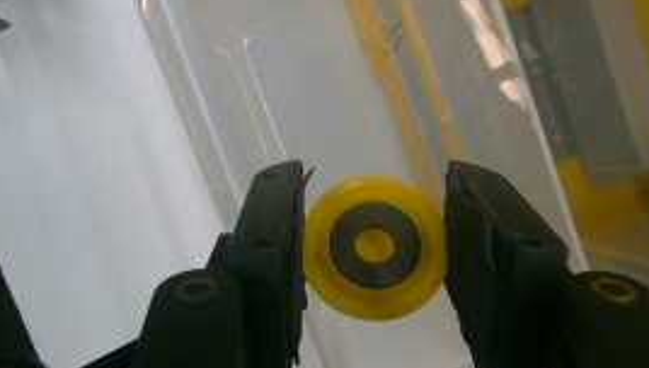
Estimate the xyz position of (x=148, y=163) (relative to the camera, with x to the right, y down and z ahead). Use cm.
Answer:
(-13.5, -1.6, 40.7)

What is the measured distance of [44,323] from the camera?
40.8 cm

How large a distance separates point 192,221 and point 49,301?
0.127 metres

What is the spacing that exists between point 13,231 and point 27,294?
50 mm

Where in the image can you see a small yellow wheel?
[342, 267]

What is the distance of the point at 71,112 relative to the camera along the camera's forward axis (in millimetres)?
403

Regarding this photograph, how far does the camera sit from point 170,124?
40.7 cm

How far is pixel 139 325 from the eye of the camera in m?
0.412

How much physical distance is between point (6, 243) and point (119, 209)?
3.54 inches

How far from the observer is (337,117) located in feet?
1.219

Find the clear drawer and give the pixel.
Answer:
[245,61]

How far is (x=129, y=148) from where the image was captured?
406 mm

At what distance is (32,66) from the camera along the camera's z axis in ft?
1.311

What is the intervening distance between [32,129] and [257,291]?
39.1 centimetres

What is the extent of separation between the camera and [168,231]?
0.410 m

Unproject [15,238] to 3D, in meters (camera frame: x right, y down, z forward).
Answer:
(-0.237, 0.042, 0.404)
